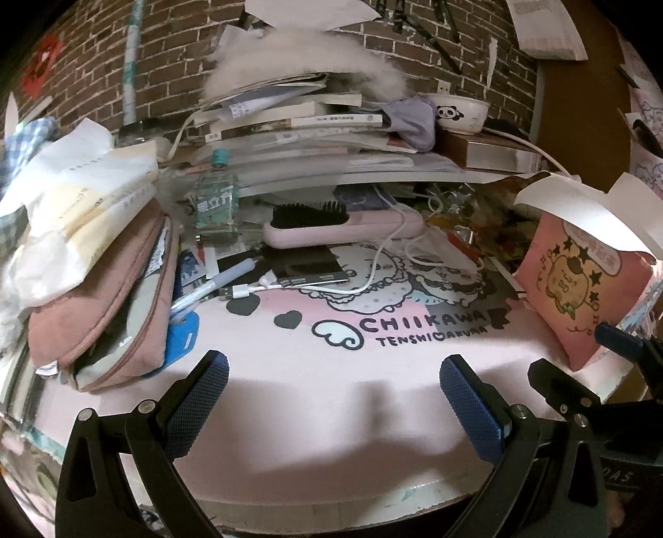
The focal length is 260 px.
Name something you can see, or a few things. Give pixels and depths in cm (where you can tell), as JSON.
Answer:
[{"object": "white pen", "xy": [215, 286], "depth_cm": 21.2}, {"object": "pink pouch", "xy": [103, 323]}, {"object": "clear bottle", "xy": [217, 203]}, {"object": "pink hairbrush", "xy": [344, 226], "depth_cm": 27.0}, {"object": "pink desk mat", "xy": [331, 373], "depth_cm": 16.3}, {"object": "pink cartoon box", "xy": [580, 286]}]

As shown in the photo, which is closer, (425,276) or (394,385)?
(394,385)

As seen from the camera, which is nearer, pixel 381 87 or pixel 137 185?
pixel 137 185

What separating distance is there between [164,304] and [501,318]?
28.9cm

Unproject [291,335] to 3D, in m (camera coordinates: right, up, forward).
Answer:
(-0.029, -0.040, 0.186)

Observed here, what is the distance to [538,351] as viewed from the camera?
0.17 m

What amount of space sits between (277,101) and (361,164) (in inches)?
6.06

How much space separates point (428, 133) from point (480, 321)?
28.6 centimetres

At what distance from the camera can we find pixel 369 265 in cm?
26.4

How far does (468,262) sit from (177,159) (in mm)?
434

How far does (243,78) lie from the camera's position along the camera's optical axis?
0.972 feet

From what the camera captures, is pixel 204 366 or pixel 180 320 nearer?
pixel 204 366

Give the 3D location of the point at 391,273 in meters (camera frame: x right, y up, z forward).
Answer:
(0.061, 0.009, 0.254)

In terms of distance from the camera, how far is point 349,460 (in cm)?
11.6

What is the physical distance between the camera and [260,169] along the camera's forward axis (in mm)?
282

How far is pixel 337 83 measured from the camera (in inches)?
14.08

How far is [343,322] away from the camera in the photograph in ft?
0.65

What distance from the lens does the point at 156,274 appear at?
154 mm
